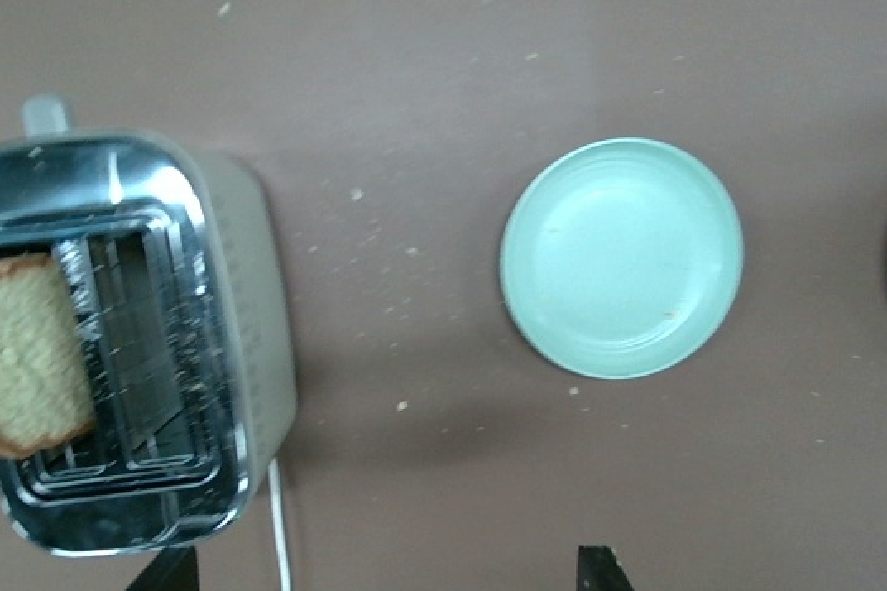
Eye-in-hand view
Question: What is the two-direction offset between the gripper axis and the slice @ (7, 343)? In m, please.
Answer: left: 0.214 / up: 0.033

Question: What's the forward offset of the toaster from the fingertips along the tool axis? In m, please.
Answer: 0.198

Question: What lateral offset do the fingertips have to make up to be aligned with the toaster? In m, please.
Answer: left: 0.143

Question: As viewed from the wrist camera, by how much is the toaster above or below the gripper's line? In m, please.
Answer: up: 0.095

